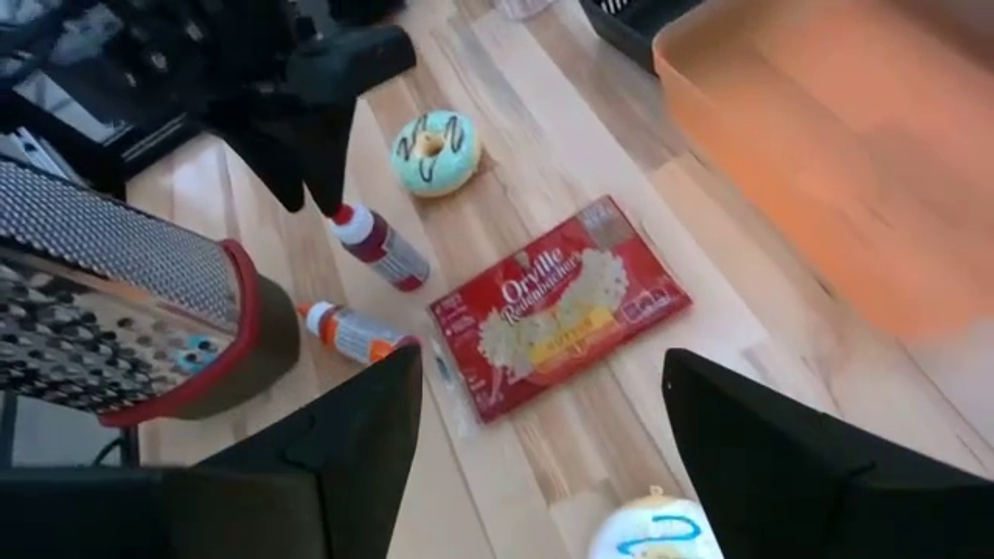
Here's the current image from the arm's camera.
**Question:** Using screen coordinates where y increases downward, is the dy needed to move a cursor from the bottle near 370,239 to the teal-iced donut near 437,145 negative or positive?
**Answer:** negative

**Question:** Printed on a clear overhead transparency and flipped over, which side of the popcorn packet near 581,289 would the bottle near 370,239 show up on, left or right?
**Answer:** right

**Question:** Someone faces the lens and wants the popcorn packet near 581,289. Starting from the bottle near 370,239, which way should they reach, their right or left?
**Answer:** left

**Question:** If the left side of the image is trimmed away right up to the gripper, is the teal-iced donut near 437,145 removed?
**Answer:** yes

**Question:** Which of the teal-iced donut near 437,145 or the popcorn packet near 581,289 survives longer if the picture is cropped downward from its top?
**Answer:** the popcorn packet

